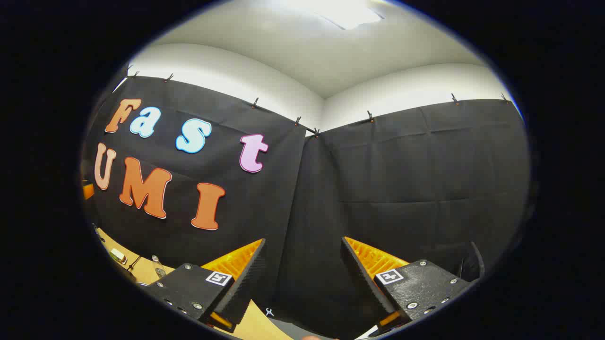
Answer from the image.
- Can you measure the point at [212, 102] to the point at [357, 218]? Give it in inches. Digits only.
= 42.1
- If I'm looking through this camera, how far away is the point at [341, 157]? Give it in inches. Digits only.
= 33.5
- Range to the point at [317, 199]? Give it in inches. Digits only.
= 33.7
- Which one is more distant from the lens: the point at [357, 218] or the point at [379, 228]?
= point at [357, 218]
